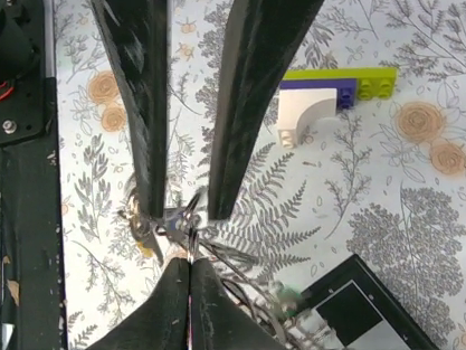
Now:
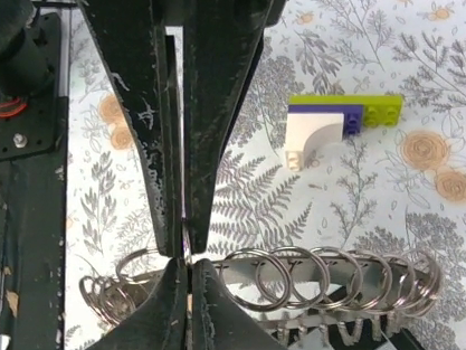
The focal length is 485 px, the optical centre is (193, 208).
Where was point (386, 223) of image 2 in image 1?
[380, 199]
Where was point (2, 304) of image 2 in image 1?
[4, 293]
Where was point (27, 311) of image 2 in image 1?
[28, 299]
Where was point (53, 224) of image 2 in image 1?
[48, 210]
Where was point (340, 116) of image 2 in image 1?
[333, 92]
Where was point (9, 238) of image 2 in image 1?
[6, 227]
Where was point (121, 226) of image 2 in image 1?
[116, 210]
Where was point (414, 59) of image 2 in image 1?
[408, 25]
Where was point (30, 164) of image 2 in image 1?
[22, 150]
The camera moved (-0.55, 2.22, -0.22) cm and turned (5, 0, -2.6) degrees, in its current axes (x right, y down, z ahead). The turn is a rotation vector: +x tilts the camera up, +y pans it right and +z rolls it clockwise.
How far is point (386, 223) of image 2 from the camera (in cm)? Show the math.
Same point in image 1: (380, 199)
Lens distortion: small
With the camera's turn undone = (380, 199) rotated by (-5, 0, 2.6) degrees = (380, 250)
Shift in y = 250 - 223 = 27 px
Pixels from centre = 250 - 208 = 42 px
Depth = (focal length · move down - pixels from centre · move ahead) / shift = (485 · 2.22 - 42 · (-0.22)) / 27 = (1076.7 - (-9.24)) / 27 = 1085.94 / 27 = 40.2 cm
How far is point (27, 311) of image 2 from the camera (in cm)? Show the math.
Same point in image 1: (28, 299)
Lens distortion: small
With the camera's turn undone = (28, 299) rotated by (-5, 0, 2.6) degrees = (20, 336)
Shift in y = 336 - 311 = 25 px
Pixels from centre = 336 - 208 = 128 px
Depth = (focal length · move down - pixels from centre · move ahead) / shift = (485 · 2.22 - 128 · (-0.22)) / 25 = (1076.7 - (-28.16)) / 25 = 1104.86 / 25 = 44.2 cm
